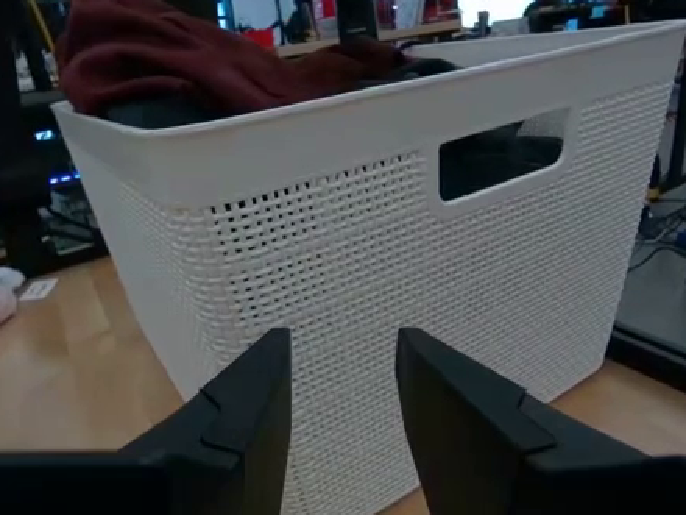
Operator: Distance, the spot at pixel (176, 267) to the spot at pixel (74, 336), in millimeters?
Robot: 373 millimeters
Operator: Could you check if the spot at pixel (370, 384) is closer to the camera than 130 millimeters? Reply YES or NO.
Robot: NO
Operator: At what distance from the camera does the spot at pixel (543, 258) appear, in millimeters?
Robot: 272 millimeters
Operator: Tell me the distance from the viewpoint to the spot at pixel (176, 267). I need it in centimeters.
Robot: 19.2 centimeters
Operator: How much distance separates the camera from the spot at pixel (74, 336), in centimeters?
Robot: 49.1 centimeters
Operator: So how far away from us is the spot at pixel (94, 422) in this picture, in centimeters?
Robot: 36.8 centimeters
